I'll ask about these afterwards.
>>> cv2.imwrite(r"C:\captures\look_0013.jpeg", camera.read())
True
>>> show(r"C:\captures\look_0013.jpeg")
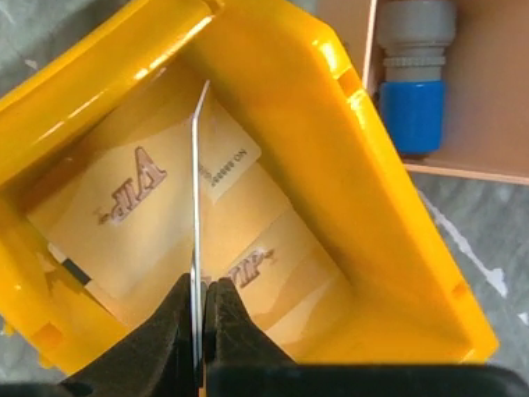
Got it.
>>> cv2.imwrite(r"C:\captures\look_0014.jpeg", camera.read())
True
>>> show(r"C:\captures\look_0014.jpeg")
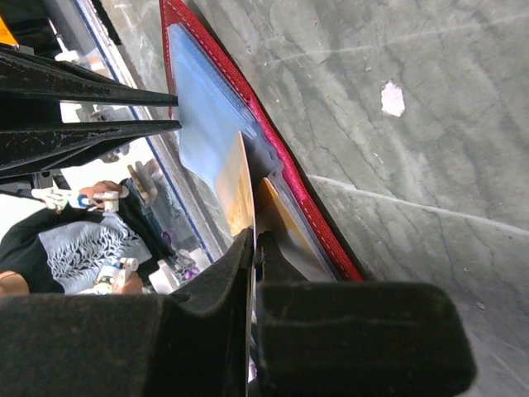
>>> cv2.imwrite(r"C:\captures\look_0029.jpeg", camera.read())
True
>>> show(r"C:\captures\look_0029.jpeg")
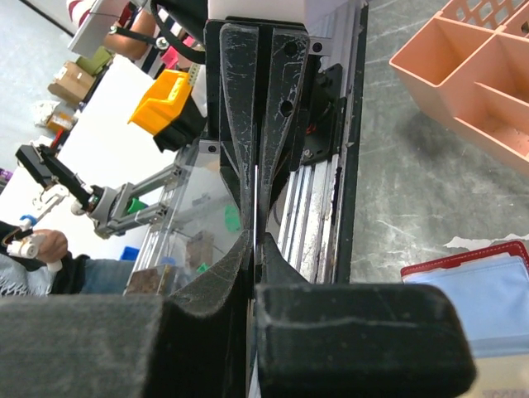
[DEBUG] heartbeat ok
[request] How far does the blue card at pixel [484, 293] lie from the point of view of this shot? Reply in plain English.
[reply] Estimated at 262 mm.
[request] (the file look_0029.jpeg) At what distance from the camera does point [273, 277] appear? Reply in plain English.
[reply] I'd say 89 mm.
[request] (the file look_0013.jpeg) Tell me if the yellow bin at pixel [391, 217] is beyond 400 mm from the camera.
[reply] no
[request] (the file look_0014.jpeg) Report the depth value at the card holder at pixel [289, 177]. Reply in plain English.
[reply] I'd say 122 mm.
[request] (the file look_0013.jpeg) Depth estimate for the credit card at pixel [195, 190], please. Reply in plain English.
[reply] About 218 mm from the camera.
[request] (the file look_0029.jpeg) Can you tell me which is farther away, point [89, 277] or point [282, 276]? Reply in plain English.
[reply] Point [89, 277] is deeper.
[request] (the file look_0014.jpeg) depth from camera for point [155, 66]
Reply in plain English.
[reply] Point [155, 66] sits about 218 mm away.
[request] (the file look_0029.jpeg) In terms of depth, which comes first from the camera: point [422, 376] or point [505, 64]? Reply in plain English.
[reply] That's point [422, 376].
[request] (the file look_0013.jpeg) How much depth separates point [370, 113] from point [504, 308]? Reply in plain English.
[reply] 157 mm behind.
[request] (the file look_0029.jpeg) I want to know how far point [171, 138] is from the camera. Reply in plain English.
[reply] It's about 890 mm away.
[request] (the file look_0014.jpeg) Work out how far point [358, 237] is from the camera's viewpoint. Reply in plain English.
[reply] It's about 111 mm away.
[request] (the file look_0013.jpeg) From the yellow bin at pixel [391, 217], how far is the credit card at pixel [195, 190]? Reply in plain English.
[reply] It's about 77 mm.
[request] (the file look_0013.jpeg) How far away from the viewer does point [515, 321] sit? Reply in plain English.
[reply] Approximately 334 mm.
